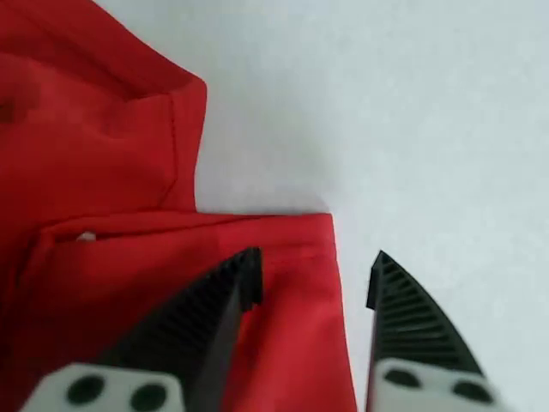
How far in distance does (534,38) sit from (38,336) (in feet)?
0.751

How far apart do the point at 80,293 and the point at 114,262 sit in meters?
0.015

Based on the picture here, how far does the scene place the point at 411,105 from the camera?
16.4cm

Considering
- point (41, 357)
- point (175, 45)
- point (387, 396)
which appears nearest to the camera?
point (387, 396)

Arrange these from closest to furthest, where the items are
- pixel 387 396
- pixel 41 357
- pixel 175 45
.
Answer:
pixel 387 396
pixel 41 357
pixel 175 45

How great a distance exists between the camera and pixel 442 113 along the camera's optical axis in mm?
166

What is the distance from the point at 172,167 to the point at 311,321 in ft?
0.267

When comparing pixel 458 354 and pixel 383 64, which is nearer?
pixel 458 354

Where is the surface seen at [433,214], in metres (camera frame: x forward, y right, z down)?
(0.166, 0.065, 0.003)

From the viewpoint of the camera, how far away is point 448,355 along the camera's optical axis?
0.273 feet

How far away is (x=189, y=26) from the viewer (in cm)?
15.5

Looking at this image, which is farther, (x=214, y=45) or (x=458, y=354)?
(x=214, y=45)

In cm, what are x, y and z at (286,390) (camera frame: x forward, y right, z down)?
(14.7, 0.2, 6.9)

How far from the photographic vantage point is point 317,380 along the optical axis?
151mm

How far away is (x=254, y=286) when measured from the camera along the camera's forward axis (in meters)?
0.128

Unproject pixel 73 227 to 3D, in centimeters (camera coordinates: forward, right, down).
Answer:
(13.7, -7.4, 0.8)

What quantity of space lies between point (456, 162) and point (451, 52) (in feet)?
0.154

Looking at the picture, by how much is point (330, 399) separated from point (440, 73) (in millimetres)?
142

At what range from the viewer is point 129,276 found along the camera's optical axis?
5.34 inches

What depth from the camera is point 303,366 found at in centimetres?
14.9

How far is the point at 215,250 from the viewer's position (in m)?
0.149

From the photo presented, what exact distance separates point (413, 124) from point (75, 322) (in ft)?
0.489

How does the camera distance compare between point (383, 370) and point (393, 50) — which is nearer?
point (383, 370)
